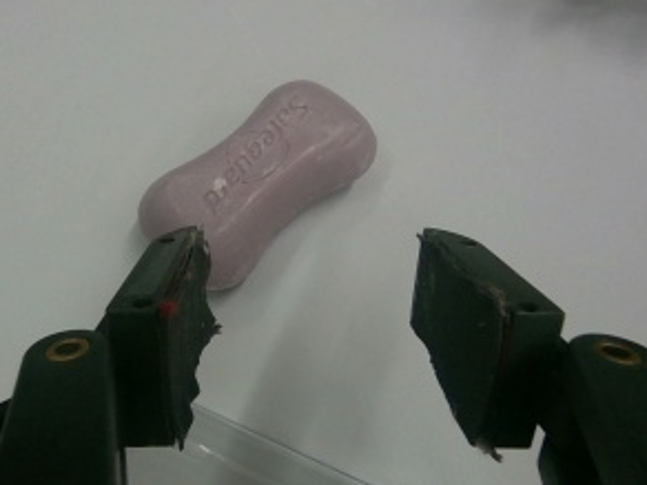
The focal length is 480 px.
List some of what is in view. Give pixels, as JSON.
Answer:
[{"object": "clear plastic tray", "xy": [286, 472]}]

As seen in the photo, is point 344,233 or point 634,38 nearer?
point 344,233

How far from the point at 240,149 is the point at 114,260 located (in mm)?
69

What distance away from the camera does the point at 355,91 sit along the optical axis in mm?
222

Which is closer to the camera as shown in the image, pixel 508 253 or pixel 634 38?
pixel 508 253

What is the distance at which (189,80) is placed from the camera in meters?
0.222

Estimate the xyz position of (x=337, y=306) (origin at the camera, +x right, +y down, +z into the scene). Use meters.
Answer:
(0.005, 0.024, 0.180)

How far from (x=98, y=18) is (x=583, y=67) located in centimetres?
23.5

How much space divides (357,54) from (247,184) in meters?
0.103

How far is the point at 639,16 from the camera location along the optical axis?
245 millimetres

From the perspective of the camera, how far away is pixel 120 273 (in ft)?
0.597

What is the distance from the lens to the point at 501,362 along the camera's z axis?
0.252 feet

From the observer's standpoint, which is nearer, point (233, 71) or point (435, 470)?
point (435, 470)

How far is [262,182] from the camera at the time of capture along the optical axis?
167mm

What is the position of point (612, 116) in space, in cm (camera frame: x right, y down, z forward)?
(12.2, -5.4, 22.0)

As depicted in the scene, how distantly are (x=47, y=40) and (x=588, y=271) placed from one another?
0.267m

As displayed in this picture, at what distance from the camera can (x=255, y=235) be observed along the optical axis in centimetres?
16.6

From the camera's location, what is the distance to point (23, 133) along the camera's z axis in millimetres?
207
